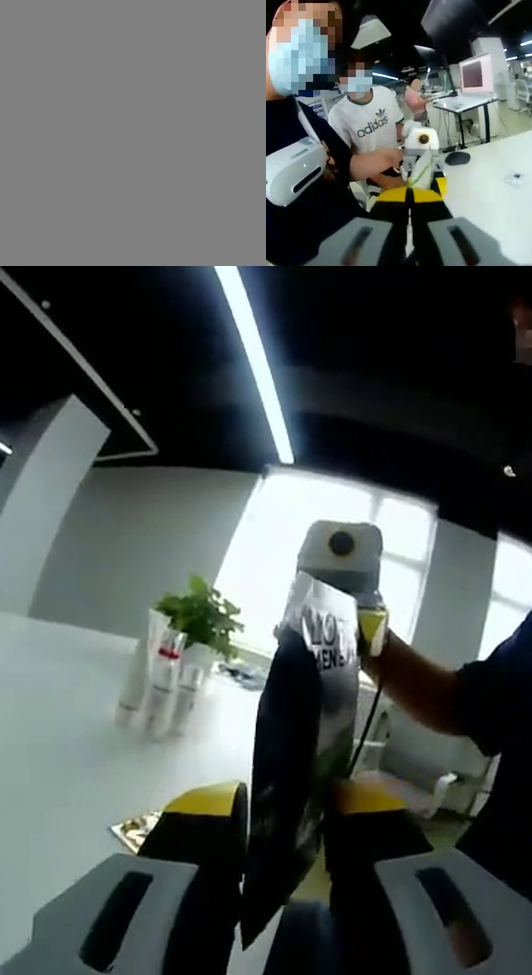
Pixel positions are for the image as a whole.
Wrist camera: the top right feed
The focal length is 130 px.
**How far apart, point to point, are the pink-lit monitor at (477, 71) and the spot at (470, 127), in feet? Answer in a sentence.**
It comes to 5.1 feet.

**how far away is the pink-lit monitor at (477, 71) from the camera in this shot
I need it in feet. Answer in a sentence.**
Its depth is about 1.8 feet.

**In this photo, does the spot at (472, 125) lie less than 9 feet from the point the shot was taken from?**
Yes

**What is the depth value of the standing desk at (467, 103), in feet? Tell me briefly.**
Roughly 1.8 feet from the viewpoint.

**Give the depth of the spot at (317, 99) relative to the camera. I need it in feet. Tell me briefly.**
Close to 13.0 feet.

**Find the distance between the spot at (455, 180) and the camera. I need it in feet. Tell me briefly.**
Approximately 1.2 feet.

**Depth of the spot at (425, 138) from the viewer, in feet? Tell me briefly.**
About 0.9 feet.

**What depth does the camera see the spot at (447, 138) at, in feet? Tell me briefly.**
Depth: 6.0 feet.

